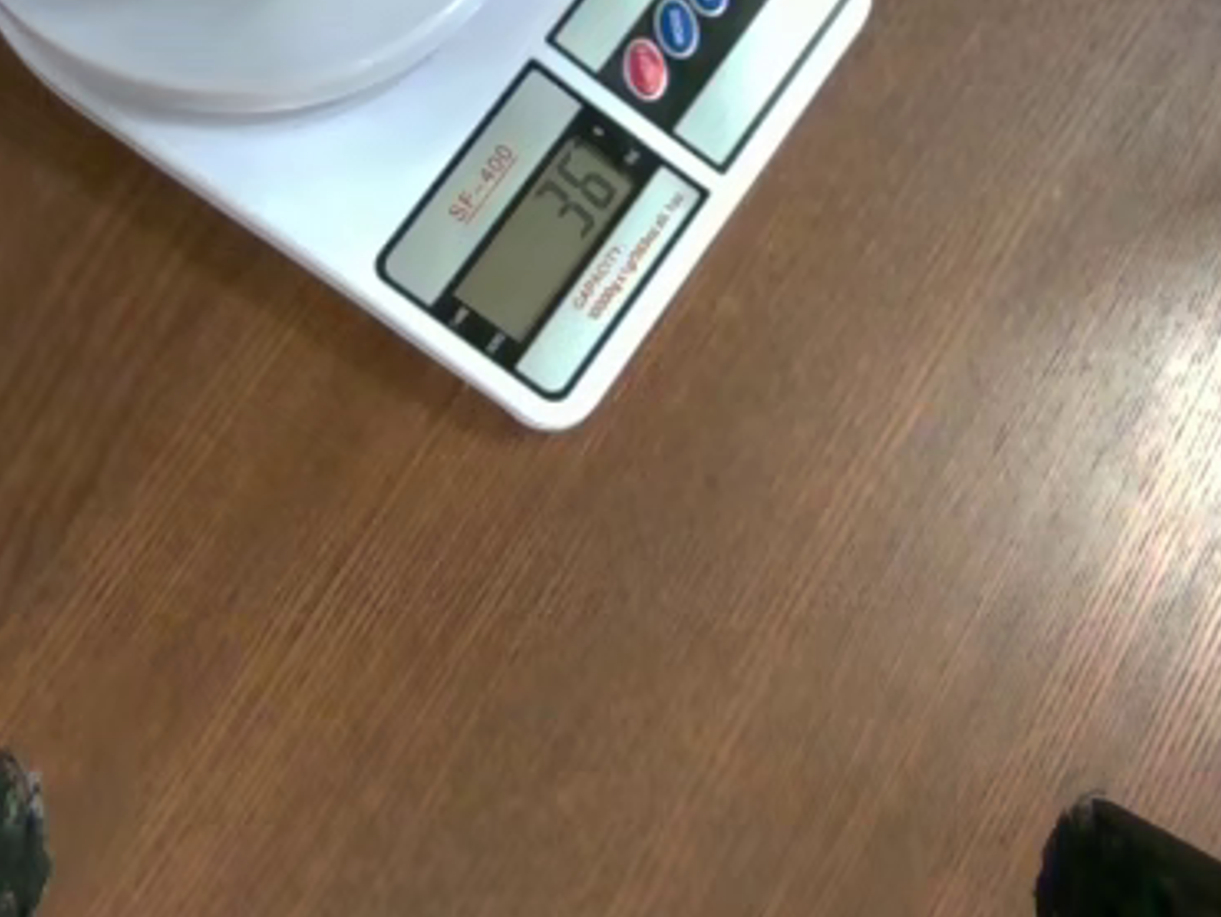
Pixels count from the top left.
The longest measurement of the display @ 569,209 is around 5.0 centimetres.
